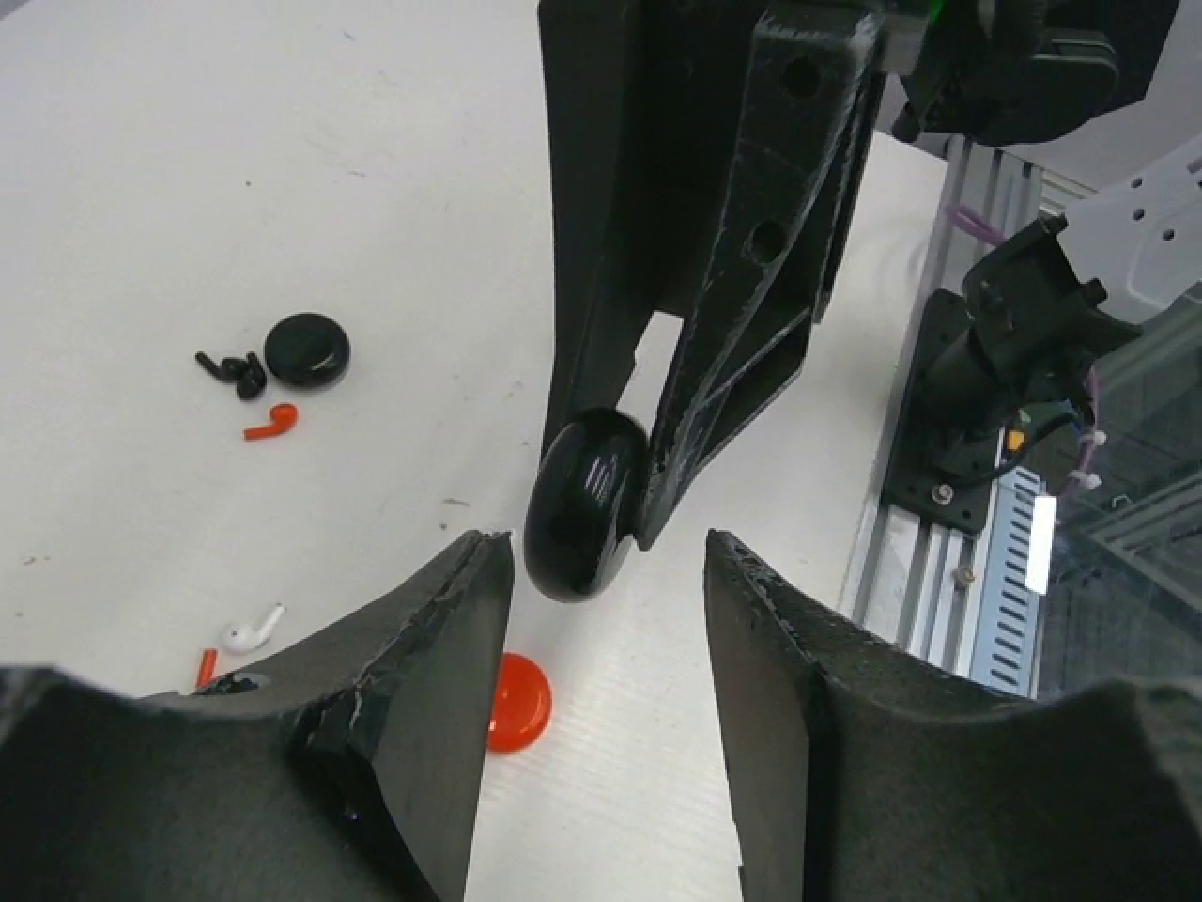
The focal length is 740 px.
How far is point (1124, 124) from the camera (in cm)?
62.6
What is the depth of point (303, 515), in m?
0.409
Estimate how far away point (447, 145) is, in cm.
55.3
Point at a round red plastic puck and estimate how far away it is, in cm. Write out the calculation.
Position in the image: (523, 690)
Edge pixels: (514, 750), (530, 660)
Apparent size = sqrt((530 - 514)^2 + (750 - 660)^2) = 91 px
Real size: about 4.4 cm
Distance from the camera = focal length * real size / apparent size = 740 * 4.4 / 91 = 35.8 cm
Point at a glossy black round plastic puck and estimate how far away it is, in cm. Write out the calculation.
Position in the image: (307, 352)
Edge pixels: (265, 350), (350, 350)
Apparent size = 350 - 265 = 85 px
Real size: about 4.8 cm
Distance from the camera = focal length * real size / apparent size = 740 * 4.8 / 85 = 41.8 cm
